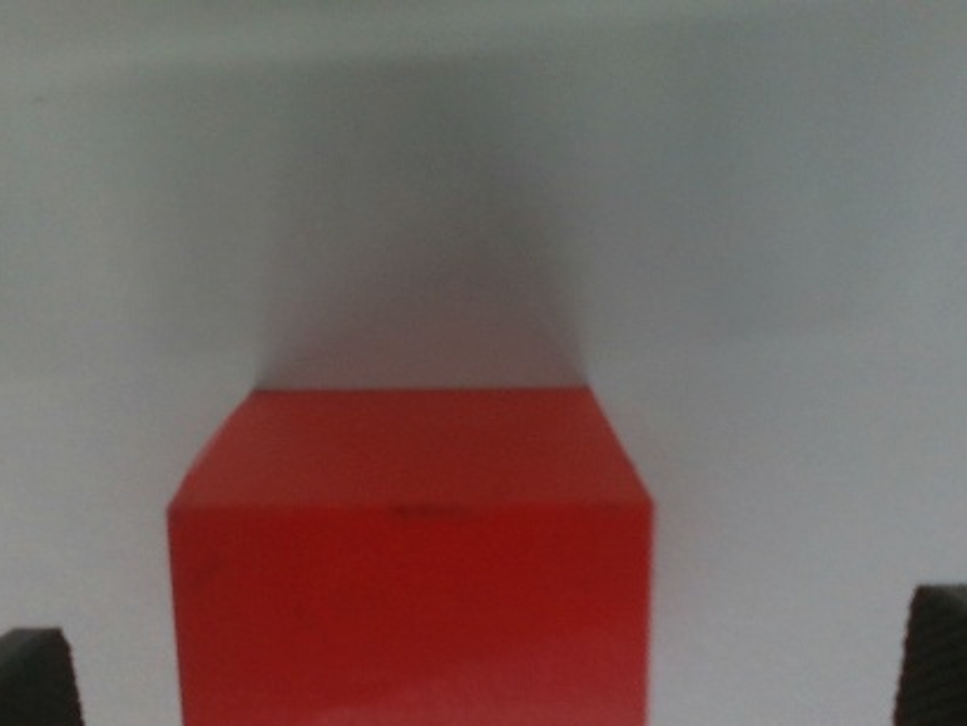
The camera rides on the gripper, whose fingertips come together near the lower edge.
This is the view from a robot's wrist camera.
Input: Gripper-to-red cube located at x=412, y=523 alignment offset, please. Answer in millimetres. No need to be exact. Positive means right and down.
Output: [-7, -22]
